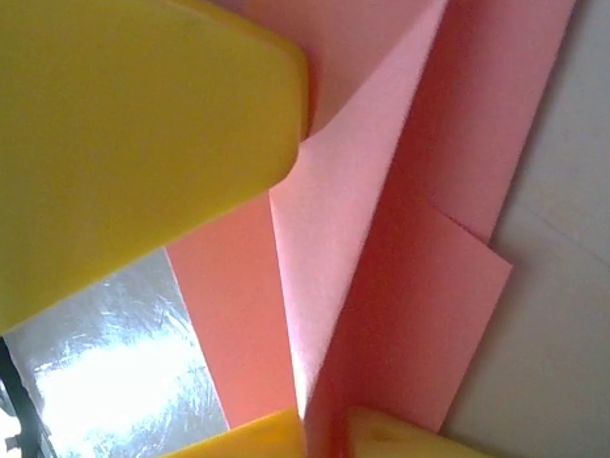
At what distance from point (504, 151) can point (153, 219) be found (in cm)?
4.2

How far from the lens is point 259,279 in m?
0.105

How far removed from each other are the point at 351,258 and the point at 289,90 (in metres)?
0.027

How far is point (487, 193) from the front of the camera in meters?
0.065

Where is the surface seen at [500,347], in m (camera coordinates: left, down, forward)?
(-0.027, 0.016, 0.069)

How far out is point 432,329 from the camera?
74 millimetres

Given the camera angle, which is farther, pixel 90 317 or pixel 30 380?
pixel 30 380

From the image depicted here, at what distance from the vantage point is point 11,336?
32.7 centimetres

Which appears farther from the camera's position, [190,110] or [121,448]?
[121,448]

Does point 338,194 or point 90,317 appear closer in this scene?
point 338,194

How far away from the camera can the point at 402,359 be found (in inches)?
3.13

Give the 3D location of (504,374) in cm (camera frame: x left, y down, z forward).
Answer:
(-2.8, 2.0, 6.9)

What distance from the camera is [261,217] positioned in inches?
3.99

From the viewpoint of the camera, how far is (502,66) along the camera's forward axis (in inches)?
2.38

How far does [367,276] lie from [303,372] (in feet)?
0.069

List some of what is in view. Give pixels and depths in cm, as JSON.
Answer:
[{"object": "paper", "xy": [433, 195], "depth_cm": 7.0}]

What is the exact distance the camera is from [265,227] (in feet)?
0.331
